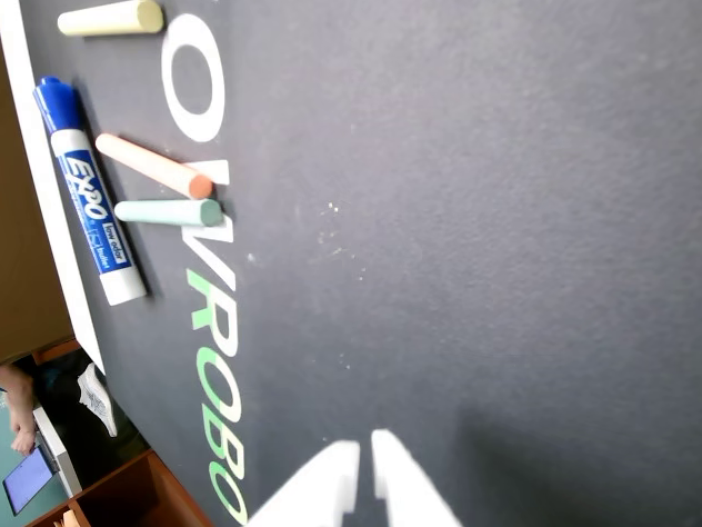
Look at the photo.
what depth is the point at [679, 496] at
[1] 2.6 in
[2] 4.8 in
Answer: [1]
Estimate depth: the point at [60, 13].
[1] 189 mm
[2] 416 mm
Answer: [1]
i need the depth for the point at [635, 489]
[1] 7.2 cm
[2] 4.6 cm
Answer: [1]
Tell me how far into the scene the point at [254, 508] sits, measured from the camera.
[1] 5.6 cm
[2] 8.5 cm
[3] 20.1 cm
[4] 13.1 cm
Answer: [3]
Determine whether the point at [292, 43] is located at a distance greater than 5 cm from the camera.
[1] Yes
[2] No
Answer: [1]
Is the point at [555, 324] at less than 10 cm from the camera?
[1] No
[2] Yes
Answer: [2]
